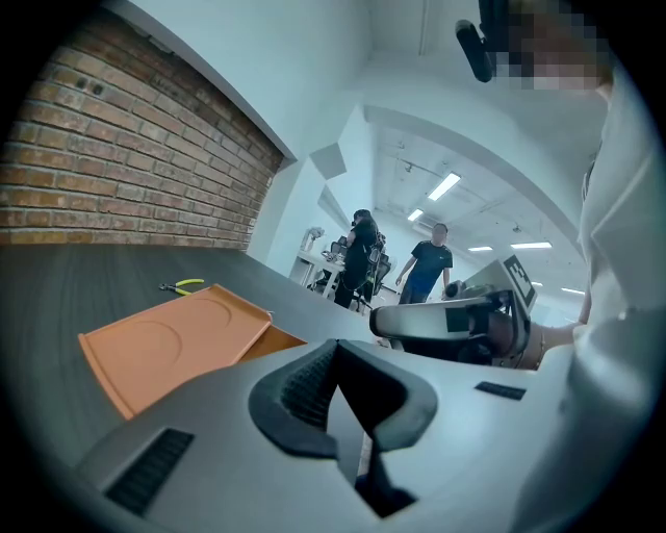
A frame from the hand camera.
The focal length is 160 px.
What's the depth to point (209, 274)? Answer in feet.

1.4ft

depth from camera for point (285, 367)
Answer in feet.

0.2ft

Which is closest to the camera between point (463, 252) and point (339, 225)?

point (339, 225)

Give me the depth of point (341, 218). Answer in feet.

9.3ft

